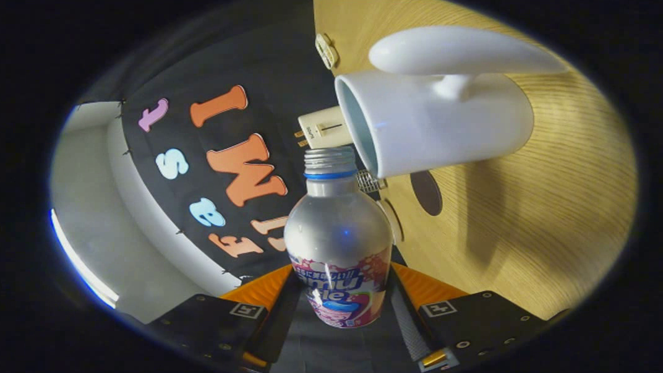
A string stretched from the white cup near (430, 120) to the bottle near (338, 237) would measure 2.9 in.
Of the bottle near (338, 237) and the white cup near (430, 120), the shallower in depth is the white cup.
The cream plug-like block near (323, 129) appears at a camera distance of 19.0 in.
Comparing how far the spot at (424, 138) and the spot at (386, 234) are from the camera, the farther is the spot at (386, 234).
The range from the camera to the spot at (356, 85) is 2.9 in.
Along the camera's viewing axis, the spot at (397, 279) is 4.4 in out.
